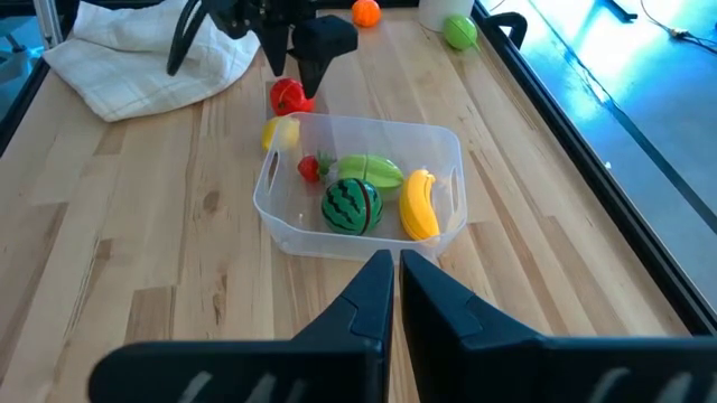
Could you figure out which of the point @ (364,184) and the spot at pixel (89,166) is farther away? -> The spot at pixel (89,166)
Guess how far the spot at pixel (453,41) is from the lens. Measure in centimetres. -> 67 cm
Measure how far the watermelon @ (352,207) and the point @ (364,184) are from each other. Measure in centimetres. -> 3 cm
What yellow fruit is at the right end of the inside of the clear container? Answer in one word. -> Banana
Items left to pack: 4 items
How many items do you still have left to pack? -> I have 4 items left to pack.
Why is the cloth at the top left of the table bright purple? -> The cloth at the top left isn't purple; it's white.
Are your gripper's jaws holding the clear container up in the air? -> No, it's resting on the table.
